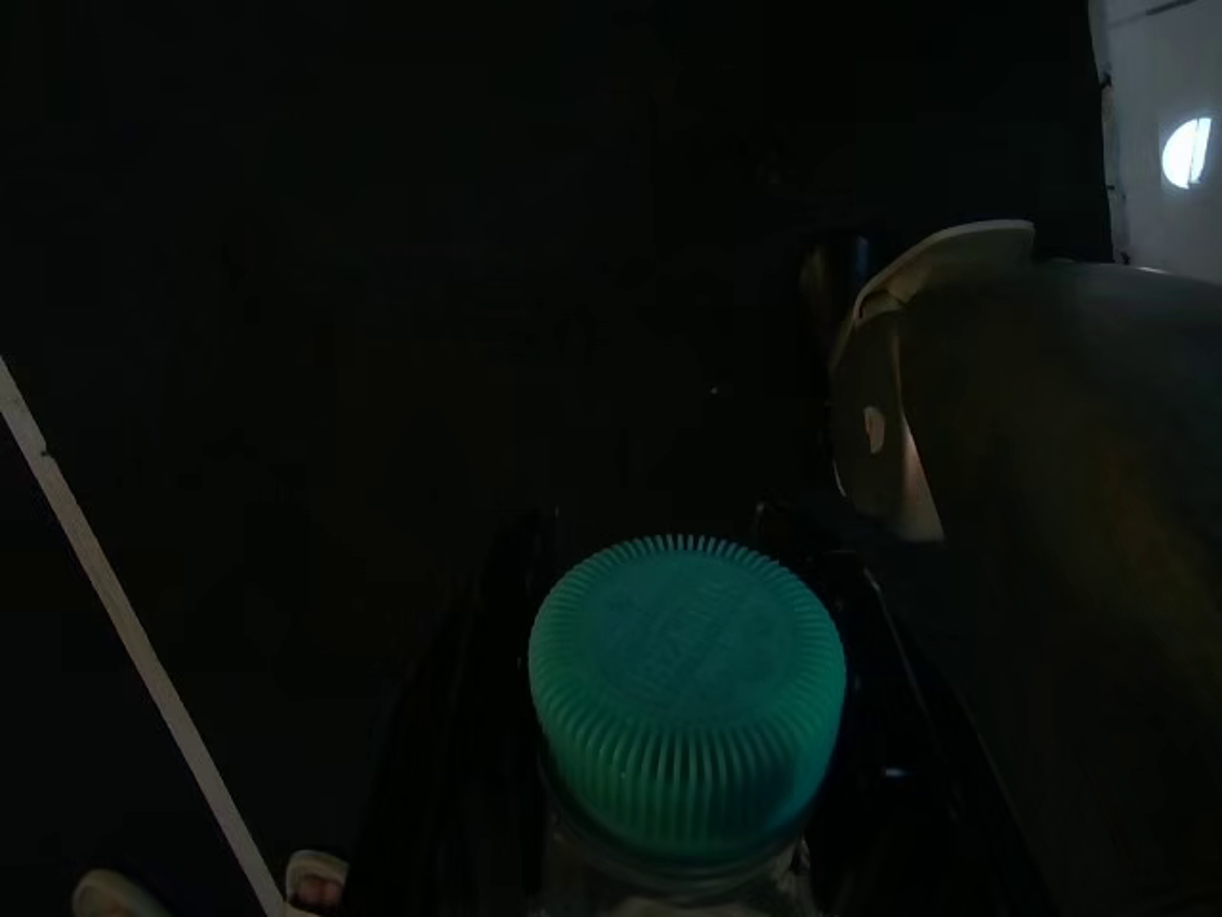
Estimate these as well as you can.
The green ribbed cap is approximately 27 mm in width.
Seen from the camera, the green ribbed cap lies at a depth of 68 mm.
